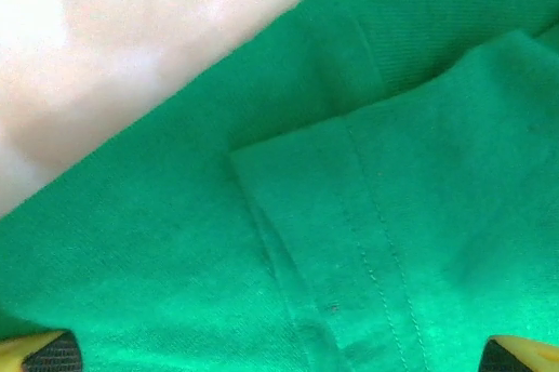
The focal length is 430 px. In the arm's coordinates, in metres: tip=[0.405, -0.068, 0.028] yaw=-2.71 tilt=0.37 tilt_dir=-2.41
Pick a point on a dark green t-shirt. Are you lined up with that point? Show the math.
Dark green t-shirt: pixel (283, 265)
Where the gripper would land: (267, 336)
Gap right in the image ≈ 0.004 m
Gap up in the image ≈ 0.018 m
Image right, in the arm's axes = (cos(yaw), sin(yaw)) = (cos(-2.71), sin(-2.71)) = (-0.908, -0.418)
Image up, in the arm's axes = (-sin(yaw), cos(yaw)) = (0.418, -0.908)
Move = gap right × image right + gap up × image up = 0.004 × (-0.908, -0.418) + 0.018 × (0.418, -0.908) = (0.004, -0.018) m
Target = tip + move = (0.405, -0.068) + (0.004, -0.018) = (0.409, -0.086) m
Distance to move = √(0.004² + (-0.018)²) = 0.018 m
Lined up (within 0.02 m)? 0.018 < 0.02, so yes
